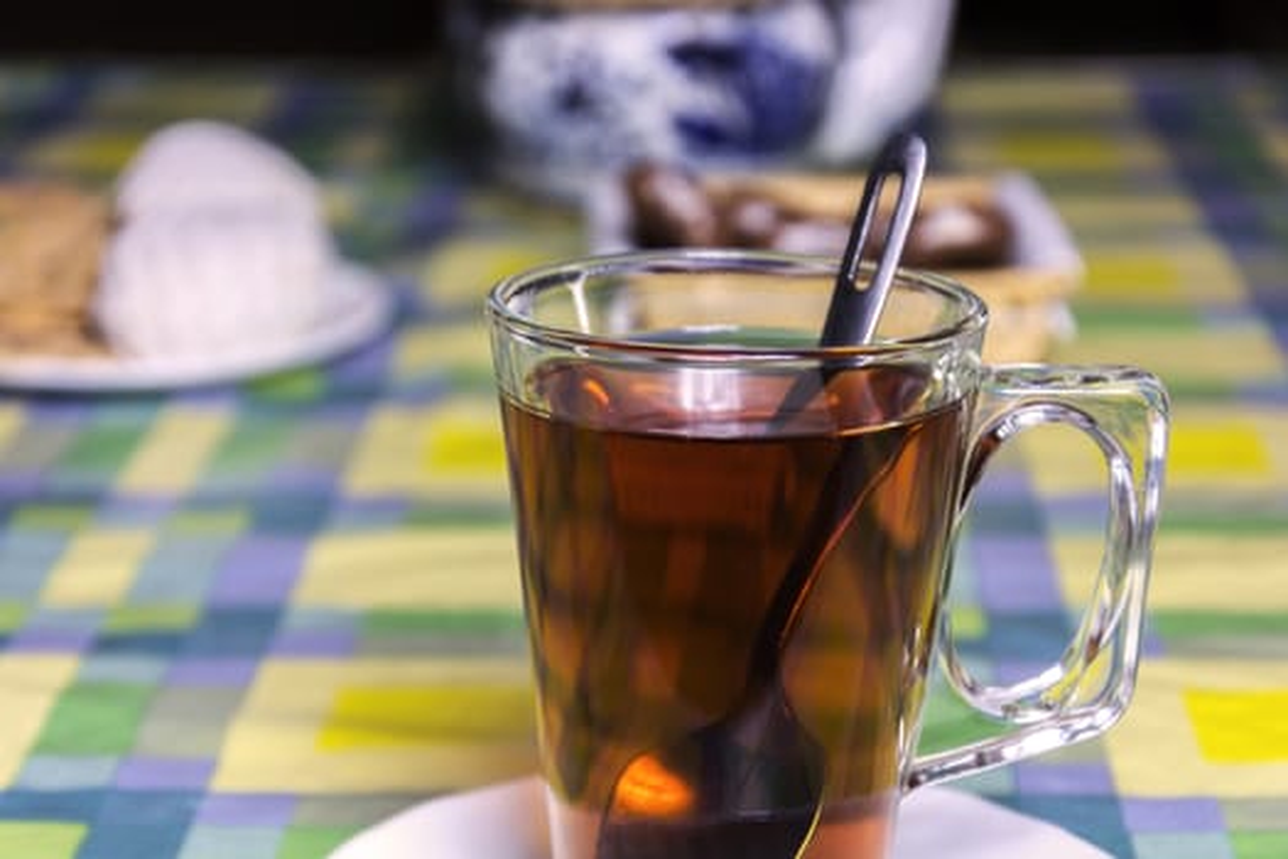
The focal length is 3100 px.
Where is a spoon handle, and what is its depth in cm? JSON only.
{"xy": [872, 295], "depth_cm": 48.1}
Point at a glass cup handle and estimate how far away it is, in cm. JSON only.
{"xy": [1119, 577], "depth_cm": 50.6}
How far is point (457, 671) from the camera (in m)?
0.616
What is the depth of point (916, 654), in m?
0.499
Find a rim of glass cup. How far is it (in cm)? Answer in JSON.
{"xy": [722, 263], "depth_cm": 52.3}
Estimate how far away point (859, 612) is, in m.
0.480
